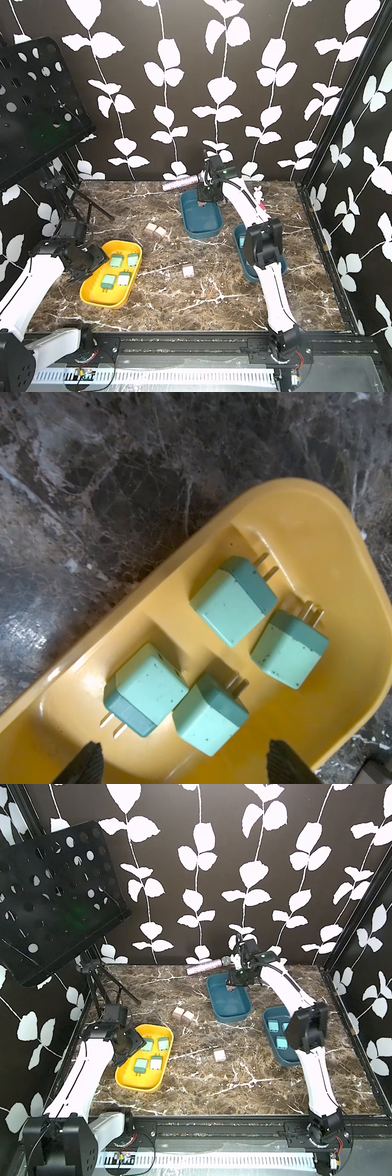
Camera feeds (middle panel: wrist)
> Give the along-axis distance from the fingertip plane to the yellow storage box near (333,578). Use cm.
9.4
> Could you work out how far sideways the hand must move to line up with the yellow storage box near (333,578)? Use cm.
right by 9.9
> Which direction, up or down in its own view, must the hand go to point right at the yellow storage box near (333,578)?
up
